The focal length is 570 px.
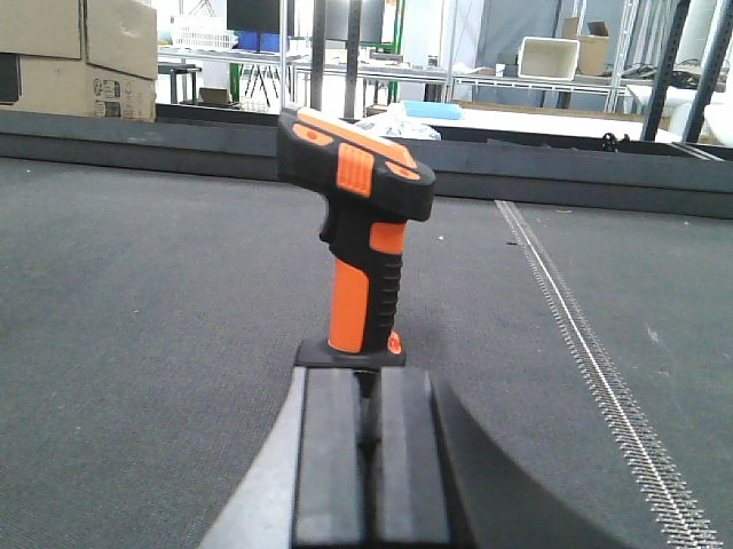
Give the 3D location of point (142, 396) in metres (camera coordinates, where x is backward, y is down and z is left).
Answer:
(-0.380, 0.093, 0.149)

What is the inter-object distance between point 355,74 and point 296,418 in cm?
198.4

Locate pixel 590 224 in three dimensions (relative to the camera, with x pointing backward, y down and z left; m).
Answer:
(-0.811, -0.046, -0.320)

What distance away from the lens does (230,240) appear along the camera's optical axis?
0.667 meters

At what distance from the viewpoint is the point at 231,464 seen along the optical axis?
12.80 inches

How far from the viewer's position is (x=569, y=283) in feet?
1.997

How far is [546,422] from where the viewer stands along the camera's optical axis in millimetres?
382

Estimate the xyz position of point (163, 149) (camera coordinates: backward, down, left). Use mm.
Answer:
(-931, -178, 333)

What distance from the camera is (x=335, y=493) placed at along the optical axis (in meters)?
0.079

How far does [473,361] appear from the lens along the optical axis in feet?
1.467

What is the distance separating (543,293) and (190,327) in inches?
13.58

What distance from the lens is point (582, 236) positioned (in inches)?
30.10

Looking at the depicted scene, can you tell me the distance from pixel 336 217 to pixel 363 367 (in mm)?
106

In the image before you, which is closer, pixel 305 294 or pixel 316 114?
pixel 316 114

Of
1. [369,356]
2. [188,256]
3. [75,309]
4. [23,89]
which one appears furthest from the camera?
[23,89]

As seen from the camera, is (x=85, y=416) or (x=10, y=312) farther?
(x=10, y=312)

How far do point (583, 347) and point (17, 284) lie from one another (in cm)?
51.1

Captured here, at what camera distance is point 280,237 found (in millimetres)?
690

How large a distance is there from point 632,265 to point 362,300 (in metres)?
0.432

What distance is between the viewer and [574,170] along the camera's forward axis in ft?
2.901

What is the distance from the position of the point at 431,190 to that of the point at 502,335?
0.202m

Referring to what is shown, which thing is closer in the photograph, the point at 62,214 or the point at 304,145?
the point at 304,145

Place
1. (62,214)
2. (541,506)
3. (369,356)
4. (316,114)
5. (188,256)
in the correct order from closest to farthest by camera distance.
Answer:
1. (541,506)
2. (316,114)
3. (369,356)
4. (188,256)
5. (62,214)
